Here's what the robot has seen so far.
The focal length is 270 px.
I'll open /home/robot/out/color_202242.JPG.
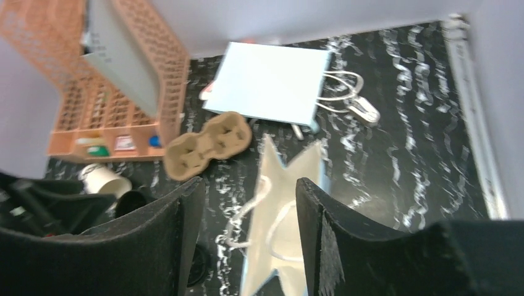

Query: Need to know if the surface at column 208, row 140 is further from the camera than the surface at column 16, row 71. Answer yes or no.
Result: No
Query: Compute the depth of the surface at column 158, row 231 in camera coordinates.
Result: 8.4 centimetres
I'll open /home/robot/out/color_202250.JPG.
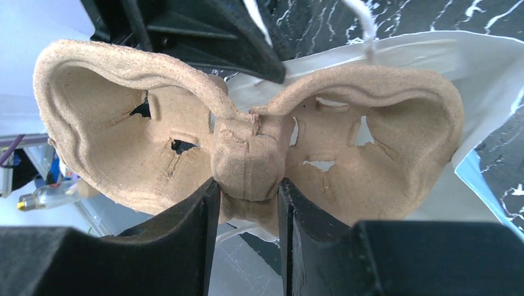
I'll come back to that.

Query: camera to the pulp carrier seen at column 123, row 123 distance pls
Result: 15.8 centimetres
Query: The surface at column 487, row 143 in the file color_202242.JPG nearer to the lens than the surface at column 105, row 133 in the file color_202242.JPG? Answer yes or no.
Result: Yes
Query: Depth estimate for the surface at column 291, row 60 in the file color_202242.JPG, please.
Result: 65.8 centimetres
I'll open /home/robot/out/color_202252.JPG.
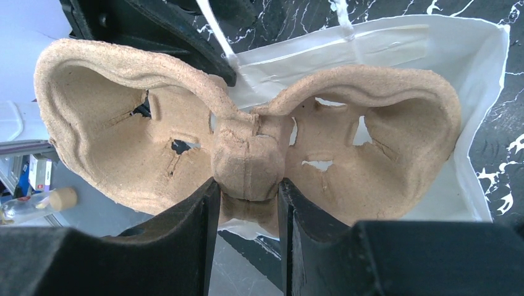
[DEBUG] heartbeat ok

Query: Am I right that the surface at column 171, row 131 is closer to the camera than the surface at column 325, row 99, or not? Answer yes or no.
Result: No
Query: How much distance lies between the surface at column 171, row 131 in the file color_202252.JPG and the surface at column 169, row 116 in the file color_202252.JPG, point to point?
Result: 1.0 centimetres
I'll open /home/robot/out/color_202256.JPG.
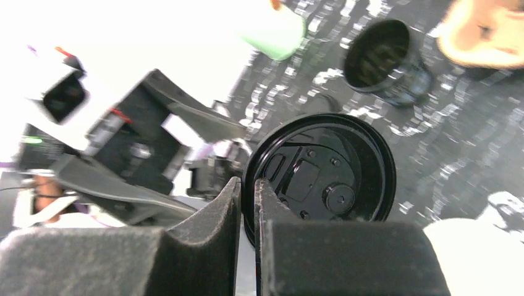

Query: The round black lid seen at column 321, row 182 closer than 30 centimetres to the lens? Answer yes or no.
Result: Yes
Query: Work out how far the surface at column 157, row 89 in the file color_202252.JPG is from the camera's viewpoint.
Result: 14.8 centimetres
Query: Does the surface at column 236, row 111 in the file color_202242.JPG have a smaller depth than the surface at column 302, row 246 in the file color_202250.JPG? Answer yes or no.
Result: No
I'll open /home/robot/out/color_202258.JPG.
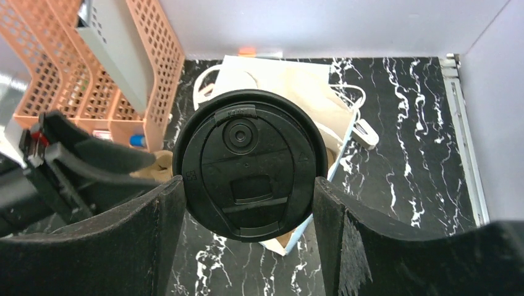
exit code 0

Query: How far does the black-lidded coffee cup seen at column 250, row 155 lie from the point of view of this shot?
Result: 14.0 centimetres
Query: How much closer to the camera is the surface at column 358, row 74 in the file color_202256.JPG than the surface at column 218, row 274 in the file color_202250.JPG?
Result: 24.5 centimetres
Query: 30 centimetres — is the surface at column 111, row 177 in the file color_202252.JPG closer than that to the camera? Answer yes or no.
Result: Yes
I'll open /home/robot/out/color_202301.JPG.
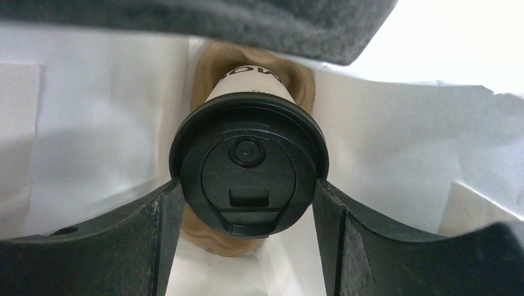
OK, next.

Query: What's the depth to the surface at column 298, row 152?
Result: 12.7 centimetres
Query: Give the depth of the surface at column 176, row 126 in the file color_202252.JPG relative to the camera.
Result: 16.6 centimetres
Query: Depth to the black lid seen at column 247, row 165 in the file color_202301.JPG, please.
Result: 13.2 centimetres
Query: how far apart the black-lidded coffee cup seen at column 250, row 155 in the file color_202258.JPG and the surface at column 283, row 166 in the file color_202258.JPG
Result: 1.8 centimetres
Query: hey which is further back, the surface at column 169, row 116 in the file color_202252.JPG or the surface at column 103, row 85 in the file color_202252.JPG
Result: The surface at column 169, row 116 in the file color_202252.JPG
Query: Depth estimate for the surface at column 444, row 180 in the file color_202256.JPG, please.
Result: 32.2 centimetres
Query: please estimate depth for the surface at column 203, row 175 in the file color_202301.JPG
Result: 13.4 centimetres
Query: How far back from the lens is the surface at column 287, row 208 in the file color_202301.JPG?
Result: 14.7 centimetres
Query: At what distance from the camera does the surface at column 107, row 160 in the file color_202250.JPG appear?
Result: 15.2 centimetres
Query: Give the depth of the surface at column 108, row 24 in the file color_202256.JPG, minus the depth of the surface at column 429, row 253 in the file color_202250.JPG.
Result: 50.9 centimetres
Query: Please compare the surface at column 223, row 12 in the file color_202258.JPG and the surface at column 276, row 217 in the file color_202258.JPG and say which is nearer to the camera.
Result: The surface at column 276, row 217 in the file color_202258.JPG
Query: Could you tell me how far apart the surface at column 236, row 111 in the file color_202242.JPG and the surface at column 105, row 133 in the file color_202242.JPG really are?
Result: 34.0 centimetres
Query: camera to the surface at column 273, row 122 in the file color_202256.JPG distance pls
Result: 57.1 centimetres
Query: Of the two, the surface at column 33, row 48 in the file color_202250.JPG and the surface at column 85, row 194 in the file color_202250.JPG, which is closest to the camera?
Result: The surface at column 33, row 48 in the file color_202250.JPG
